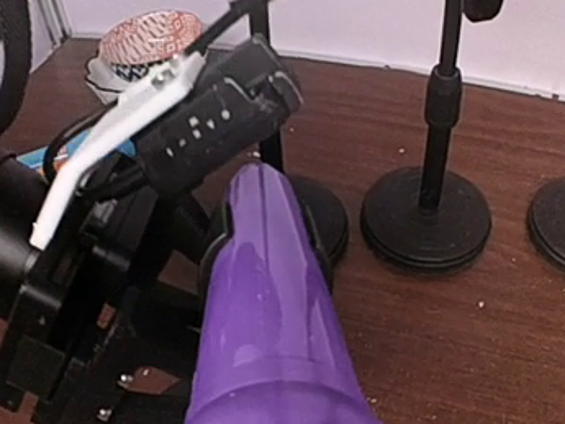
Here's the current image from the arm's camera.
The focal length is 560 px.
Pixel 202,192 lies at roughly 49.3 cm from the camera.
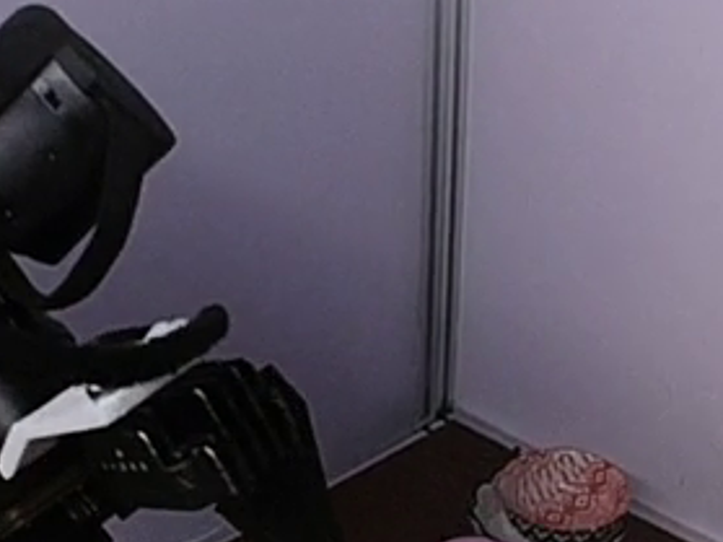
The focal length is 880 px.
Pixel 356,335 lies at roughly 89.2 cm from the camera.
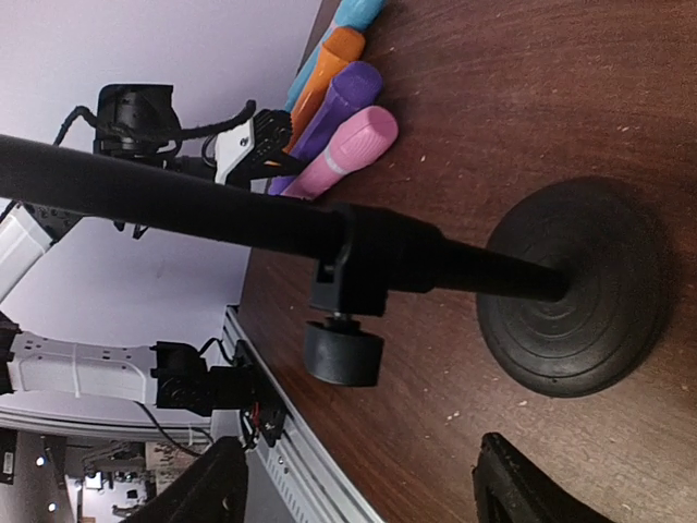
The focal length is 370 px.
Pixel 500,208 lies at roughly 21.9 cm from the camera.
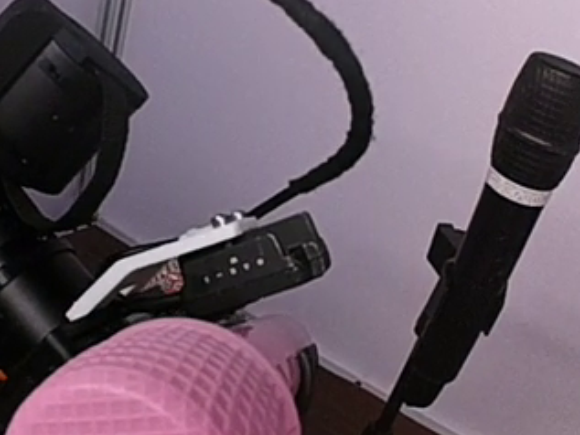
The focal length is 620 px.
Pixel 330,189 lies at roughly 72.9 cm from the camera.
